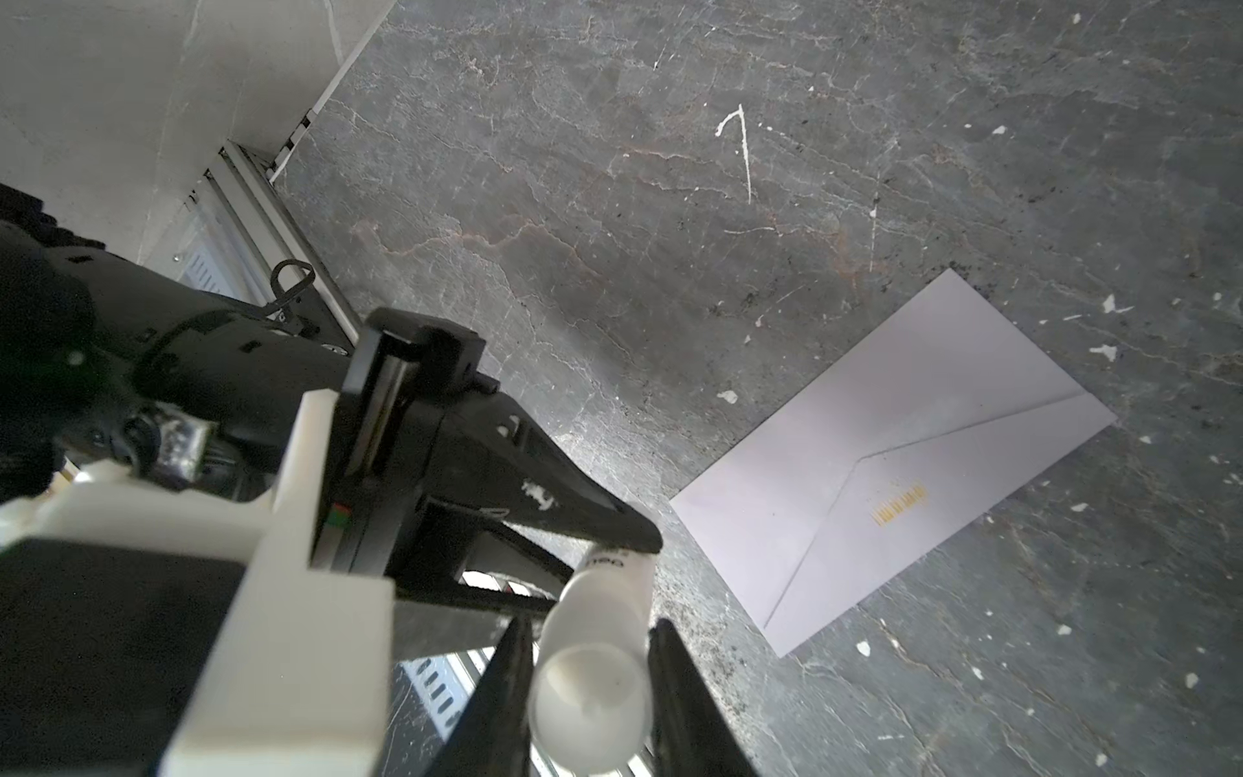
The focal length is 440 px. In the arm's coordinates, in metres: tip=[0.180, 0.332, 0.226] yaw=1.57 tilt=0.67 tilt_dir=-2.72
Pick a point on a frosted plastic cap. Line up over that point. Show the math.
Frosted plastic cap: pixel (589, 686)
Going straight down, the gripper lands at: (589, 637)
Gap right in the picture ≈ 0.005 m
Gap up in the picture ≈ -0.001 m
Picture right, in the arm's axes = (cos(yaw), sin(yaw)) = (cos(1.57), sin(1.57)) = (0.001, 1.000)
Picture up, in the arm's axes = (-sin(yaw), cos(yaw)) = (-1.000, 0.001)
Move = gap right × picture right + gap up × picture up = 0.005 × (0.001, 1.000) + (-0.001) × (-1.000, 0.001) = (0.001, 0.005) m
Target = tip + move = (0.180, 0.332) + (0.001, 0.005) = (0.181, 0.337) m
Distance to move = √(0.001² + 0.005²) = 0.005 m
Lined up before the move (within 0.02 m)? 0.005 < 0.02, so yes
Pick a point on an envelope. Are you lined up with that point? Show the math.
Envelope: pixel (939, 416)
Going straight down, the gripper lands at: (589, 637)
Gap right in the picture ≈ 0.148 m
Gap up in the picture ≈ 0.055 m
Picture right, in the arm's axes = (cos(yaw), sin(yaw)) = (cos(1.57), sin(1.57)) = (0.001, 1.000)
Picture up, in the arm's axes = (-sin(yaw), cos(yaw)) = (-1.000, 0.001)
Move = gap right × picture right + gap up × picture up = 0.148 × (0.001, 1.000) + 0.055 × (-1.000, 0.001) = (-0.055, 0.148) m
Target = tip + move = (0.180, 0.332) + (-0.055, 0.148) = (0.125, 0.480) m
Distance to move = √((-0.055)² + 0.148²) = 0.158 m
Lined up (within 0.02 m)? 0.158 ≥ 0.02, so no
